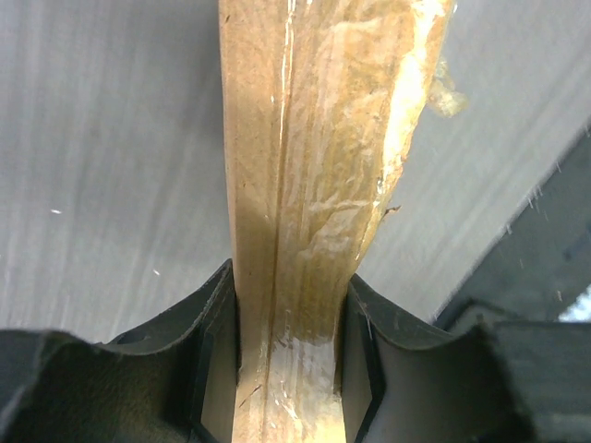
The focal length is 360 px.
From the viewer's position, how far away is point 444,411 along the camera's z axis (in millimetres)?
45

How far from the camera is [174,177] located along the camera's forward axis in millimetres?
224

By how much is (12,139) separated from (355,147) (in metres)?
0.209

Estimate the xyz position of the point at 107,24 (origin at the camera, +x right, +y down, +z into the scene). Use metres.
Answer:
(-0.096, -0.102, 0.183)

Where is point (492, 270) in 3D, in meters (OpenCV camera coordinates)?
(0.152, 0.037, 0.278)

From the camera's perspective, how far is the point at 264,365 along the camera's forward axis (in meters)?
0.120

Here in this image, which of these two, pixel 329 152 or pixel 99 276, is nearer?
pixel 329 152

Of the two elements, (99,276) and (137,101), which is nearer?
(137,101)

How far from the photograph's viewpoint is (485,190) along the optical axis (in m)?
0.246

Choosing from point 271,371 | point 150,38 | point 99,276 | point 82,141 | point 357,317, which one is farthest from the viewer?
point 99,276

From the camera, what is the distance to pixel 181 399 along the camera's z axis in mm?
66

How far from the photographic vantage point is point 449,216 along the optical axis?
0.832ft

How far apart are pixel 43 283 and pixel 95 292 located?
3.4cm

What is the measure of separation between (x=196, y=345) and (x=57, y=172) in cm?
19.7

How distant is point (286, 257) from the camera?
0.110 m

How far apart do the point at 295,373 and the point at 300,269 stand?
0.121 ft

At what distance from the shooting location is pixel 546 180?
246 millimetres

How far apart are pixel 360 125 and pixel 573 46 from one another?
19.4 centimetres

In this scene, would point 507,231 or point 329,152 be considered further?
point 507,231

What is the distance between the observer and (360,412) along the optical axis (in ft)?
0.283

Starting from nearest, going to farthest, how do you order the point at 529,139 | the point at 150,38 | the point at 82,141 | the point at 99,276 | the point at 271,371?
the point at 271,371 → the point at 150,38 → the point at 82,141 → the point at 529,139 → the point at 99,276

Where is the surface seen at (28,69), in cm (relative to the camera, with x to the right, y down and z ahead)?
(-14.2, -8.1, 19.0)

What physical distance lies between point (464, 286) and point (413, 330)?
0.235 meters
